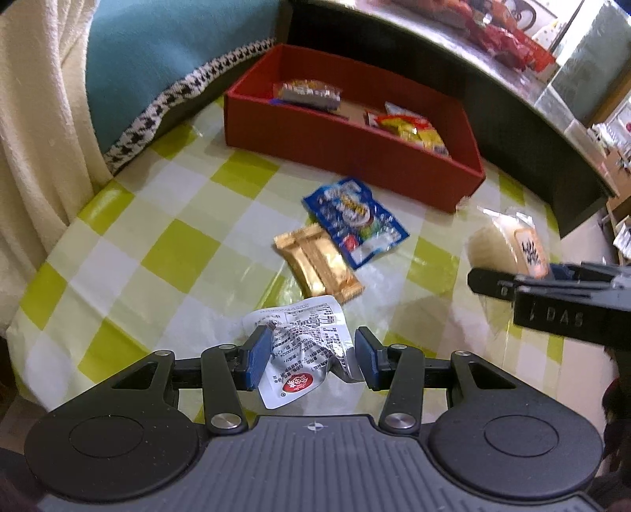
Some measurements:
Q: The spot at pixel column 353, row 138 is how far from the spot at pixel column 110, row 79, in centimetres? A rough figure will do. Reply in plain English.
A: ~24 cm
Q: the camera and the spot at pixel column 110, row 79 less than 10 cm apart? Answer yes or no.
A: No
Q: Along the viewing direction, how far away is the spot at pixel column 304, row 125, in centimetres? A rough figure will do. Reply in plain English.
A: About 26 cm from the camera.
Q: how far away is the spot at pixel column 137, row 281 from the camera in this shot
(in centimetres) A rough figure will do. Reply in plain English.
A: 22 cm from the camera.
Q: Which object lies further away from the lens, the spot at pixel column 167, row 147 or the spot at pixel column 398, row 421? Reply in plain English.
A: That would be the spot at pixel column 167, row 147.
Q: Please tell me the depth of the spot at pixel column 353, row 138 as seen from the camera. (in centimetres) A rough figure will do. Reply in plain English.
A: It's 27 cm away.
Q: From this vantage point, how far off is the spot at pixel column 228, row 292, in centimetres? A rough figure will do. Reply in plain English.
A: About 23 cm.
